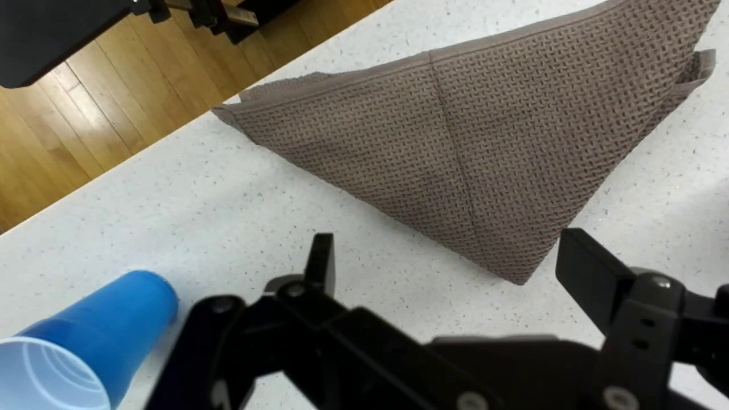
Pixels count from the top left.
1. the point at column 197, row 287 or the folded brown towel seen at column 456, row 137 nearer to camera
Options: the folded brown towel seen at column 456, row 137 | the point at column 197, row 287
the folded brown towel seen at column 456, row 137
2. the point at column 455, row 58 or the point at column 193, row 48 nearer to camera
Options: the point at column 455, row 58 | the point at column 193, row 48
the point at column 455, row 58
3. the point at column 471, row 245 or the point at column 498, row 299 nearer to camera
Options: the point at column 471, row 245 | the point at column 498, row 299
the point at column 471, row 245
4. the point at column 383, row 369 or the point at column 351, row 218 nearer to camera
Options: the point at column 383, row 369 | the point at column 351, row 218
the point at column 383, row 369
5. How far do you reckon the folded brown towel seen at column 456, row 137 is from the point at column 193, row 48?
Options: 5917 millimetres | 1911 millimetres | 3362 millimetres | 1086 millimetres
1086 millimetres
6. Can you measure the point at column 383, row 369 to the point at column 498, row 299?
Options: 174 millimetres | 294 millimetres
294 millimetres
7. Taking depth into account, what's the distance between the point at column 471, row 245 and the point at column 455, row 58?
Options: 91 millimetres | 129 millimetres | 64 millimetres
129 millimetres
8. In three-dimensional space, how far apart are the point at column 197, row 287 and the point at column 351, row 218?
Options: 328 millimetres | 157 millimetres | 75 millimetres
157 millimetres
